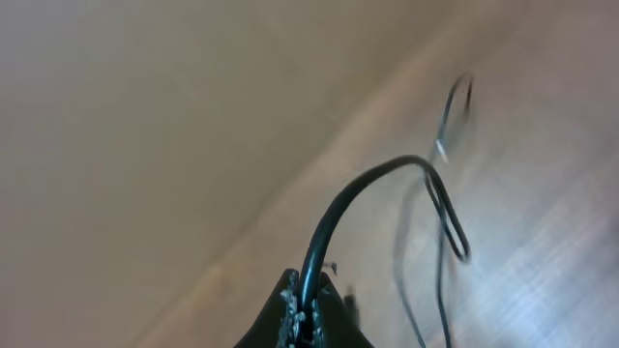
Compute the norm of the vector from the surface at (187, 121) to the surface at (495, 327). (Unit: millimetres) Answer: 506
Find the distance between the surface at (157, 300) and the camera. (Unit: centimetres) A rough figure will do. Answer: 63
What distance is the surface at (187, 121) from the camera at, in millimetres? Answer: 464
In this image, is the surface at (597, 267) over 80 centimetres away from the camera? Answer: No
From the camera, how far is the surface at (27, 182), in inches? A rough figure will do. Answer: 15
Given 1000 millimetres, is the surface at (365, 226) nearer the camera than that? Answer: Yes
